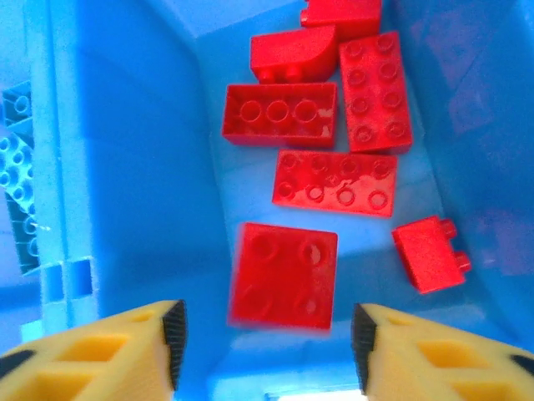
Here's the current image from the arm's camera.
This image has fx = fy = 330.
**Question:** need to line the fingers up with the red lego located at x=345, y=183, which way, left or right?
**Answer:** right

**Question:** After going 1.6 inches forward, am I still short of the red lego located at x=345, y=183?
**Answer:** yes

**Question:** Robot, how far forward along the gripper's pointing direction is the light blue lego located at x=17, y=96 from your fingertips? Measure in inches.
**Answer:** about 7 inches

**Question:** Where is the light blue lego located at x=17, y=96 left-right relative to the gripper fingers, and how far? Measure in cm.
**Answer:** left: 18 centimetres

